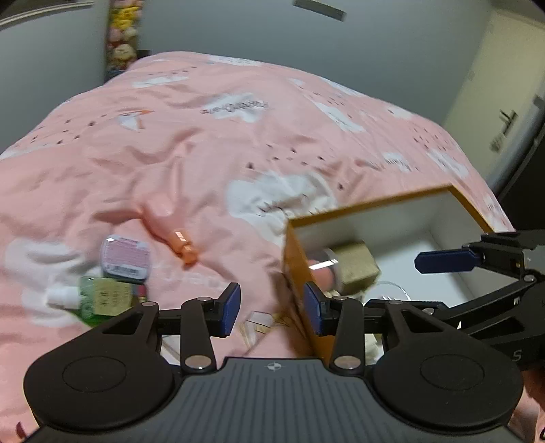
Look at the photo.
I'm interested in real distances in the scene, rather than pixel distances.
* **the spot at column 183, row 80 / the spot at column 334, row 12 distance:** 1.709 m
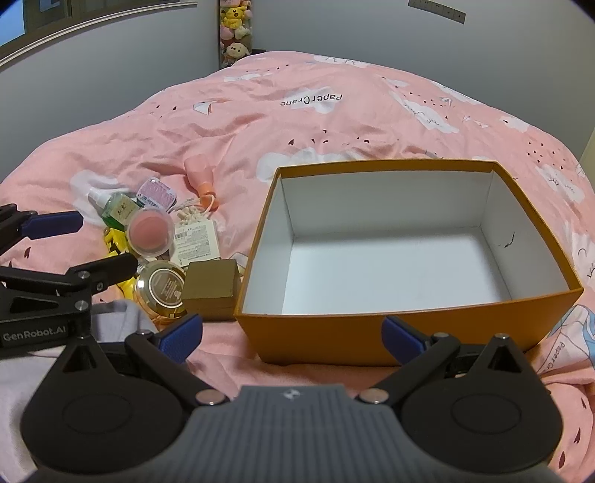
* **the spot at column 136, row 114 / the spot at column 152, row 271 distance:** 0.570 m
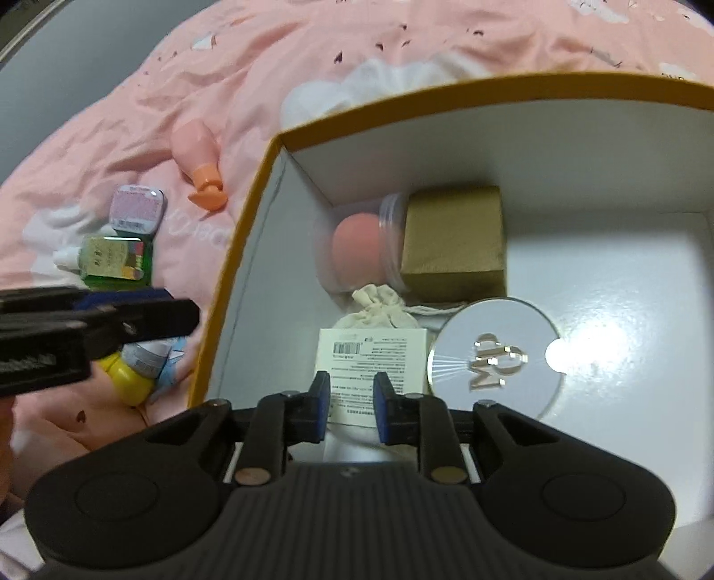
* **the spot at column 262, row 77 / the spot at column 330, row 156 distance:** 0.199 m
